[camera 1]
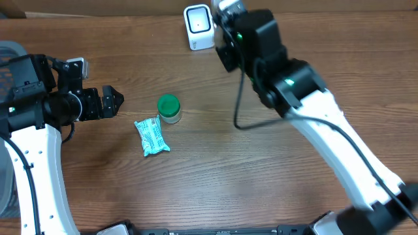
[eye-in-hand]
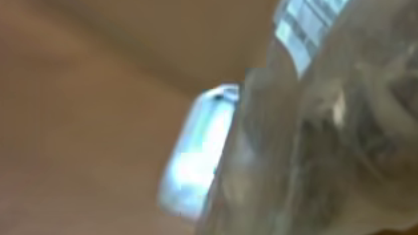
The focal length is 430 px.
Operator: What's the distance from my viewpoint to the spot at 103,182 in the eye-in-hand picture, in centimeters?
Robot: 47.8 centimeters
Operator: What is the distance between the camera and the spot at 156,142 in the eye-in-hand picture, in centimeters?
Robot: 52.0 centimeters
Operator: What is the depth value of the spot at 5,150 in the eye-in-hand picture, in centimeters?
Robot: 48.7 centimeters
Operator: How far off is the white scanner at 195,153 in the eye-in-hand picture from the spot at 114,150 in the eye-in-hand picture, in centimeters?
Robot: 11.4 centimeters
